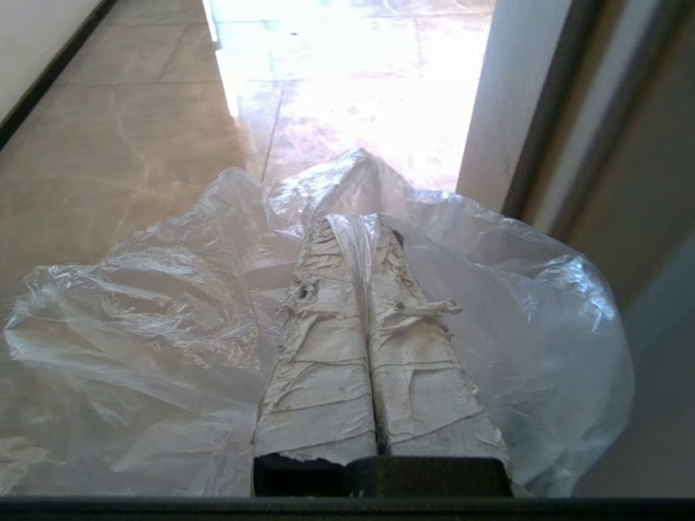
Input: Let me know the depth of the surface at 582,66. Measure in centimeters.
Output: roughly 29.9 cm
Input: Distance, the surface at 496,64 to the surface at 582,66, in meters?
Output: roughly 0.167 m
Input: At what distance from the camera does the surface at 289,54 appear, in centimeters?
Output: roughly 152.7 cm
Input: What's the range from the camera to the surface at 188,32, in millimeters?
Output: roughly 1647 mm
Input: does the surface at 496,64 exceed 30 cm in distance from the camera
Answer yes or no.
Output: yes
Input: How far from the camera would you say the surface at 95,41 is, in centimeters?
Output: roughly 163.0 cm
